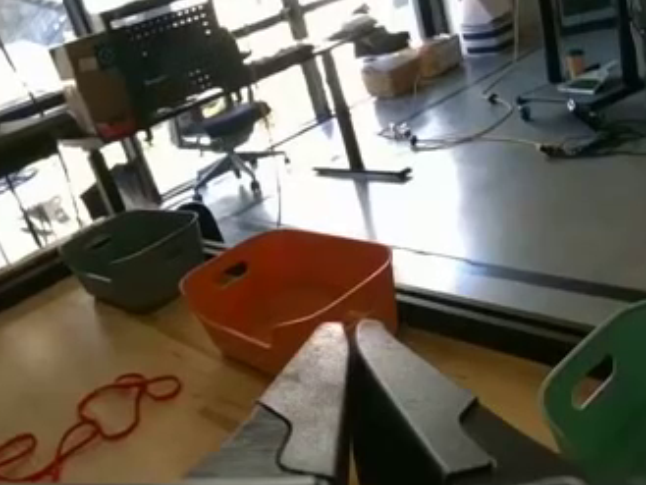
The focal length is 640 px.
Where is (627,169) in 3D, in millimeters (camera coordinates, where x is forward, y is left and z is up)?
(2699, -1267, 304)

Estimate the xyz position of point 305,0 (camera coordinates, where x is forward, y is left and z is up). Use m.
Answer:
(4.570, 0.133, 1.743)

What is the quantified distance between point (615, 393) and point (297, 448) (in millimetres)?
269

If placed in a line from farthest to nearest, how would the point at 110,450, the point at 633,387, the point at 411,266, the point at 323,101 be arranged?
1. the point at 323,101
2. the point at 411,266
3. the point at 110,450
4. the point at 633,387

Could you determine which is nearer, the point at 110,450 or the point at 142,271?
the point at 110,450

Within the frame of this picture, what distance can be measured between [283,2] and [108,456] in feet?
14.641

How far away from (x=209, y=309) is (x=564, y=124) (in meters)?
3.270

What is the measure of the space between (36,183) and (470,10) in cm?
355.0

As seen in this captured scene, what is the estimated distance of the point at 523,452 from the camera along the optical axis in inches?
2.50

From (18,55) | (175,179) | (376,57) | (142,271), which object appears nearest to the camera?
(142,271)

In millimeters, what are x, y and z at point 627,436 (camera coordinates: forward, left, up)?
(291, -137, -88)

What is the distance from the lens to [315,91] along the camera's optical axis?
14.223ft

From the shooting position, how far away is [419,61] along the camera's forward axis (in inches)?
189.11

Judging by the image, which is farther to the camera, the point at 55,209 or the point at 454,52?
the point at 454,52

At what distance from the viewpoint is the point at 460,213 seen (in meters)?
2.775

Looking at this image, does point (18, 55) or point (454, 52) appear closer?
point (18, 55)

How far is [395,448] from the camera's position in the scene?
73 mm

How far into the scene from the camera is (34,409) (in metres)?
0.482

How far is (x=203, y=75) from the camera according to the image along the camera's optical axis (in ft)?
8.007

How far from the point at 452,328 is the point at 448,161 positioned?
3117 mm

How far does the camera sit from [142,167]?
12.038 feet

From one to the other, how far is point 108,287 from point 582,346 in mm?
443

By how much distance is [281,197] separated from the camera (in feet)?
12.023
